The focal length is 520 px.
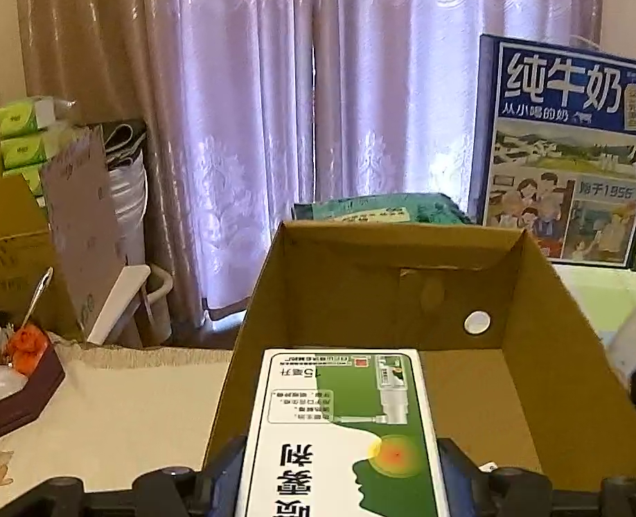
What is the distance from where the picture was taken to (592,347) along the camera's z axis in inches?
11.06

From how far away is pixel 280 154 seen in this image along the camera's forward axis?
1.635 metres

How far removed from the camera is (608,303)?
21.52 inches

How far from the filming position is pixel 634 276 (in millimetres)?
601

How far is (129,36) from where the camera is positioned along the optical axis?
143.4 cm

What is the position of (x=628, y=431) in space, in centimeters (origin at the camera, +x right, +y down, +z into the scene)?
(16.1, 8.6, 22.2)

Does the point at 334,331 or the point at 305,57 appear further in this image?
the point at 305,57

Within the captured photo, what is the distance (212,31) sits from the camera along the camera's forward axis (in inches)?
57.05

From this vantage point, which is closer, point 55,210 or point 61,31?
point 55,210

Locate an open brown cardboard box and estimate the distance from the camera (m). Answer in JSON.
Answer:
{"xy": [564, 323], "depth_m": 0.329}

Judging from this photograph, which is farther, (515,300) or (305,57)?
(305,57)

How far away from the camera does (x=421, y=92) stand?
1.489 meters

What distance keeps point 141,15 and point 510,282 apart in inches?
56.34

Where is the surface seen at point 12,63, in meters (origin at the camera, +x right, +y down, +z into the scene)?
(-1.094, -0.730, 1.530)

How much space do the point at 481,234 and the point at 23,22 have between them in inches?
68.45

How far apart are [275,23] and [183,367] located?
104.6 cm

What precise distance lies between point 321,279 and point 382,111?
117.3cm

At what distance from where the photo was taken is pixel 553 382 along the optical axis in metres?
0.339
